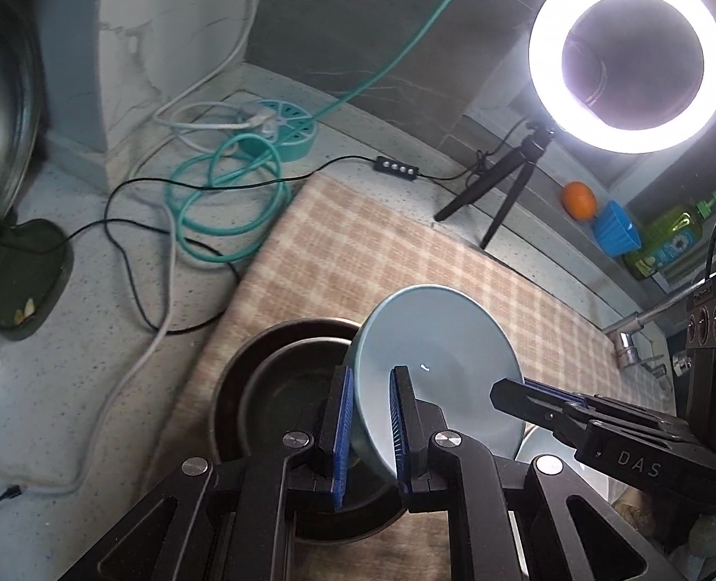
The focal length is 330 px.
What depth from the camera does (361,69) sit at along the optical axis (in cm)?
40.9

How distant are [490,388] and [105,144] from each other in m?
0.418

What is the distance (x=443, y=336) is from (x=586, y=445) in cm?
9.7

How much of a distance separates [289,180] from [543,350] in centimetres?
38.3

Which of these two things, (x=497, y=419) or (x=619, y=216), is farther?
(x=619, y=216)

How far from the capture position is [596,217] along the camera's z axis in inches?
21.79

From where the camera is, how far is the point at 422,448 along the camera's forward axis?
0.076 metres

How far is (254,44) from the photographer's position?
1.306ft

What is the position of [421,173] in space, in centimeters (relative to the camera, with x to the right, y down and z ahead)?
(10.2, -19.0, 50.6)

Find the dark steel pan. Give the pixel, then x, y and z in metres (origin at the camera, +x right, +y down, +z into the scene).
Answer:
[270,373], at (-0.053, 0.051, 0.193)

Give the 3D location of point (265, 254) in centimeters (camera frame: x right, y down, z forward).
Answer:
(-8.3, -3.2, 29.0)

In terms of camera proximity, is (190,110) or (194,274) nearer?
(194,274)

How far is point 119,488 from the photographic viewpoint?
0.594ft

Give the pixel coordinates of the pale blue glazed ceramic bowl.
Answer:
[435, 362]

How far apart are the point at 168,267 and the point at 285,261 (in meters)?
0.119

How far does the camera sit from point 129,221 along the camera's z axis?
0.934ft

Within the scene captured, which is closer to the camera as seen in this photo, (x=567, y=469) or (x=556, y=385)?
(x=567, y=469)

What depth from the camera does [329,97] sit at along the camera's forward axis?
0.450 metres

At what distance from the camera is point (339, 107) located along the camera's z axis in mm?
454
